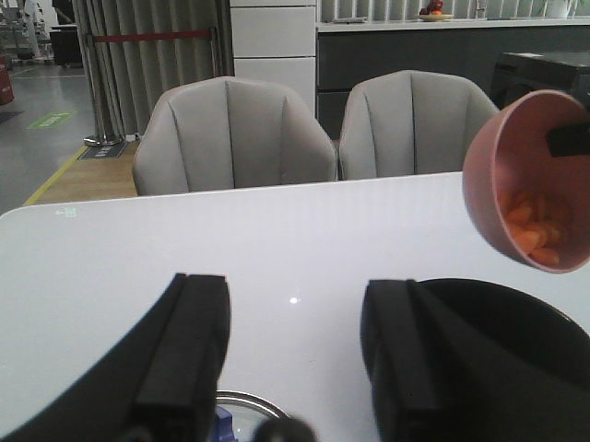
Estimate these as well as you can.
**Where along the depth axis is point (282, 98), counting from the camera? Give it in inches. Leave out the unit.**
45.8

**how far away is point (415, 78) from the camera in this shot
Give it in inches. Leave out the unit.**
49.2

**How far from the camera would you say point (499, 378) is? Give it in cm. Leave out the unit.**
7.3

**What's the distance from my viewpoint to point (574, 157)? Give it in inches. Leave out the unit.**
14.3

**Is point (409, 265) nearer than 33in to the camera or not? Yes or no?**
yes

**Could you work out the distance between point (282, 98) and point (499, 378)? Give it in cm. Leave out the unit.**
113.1

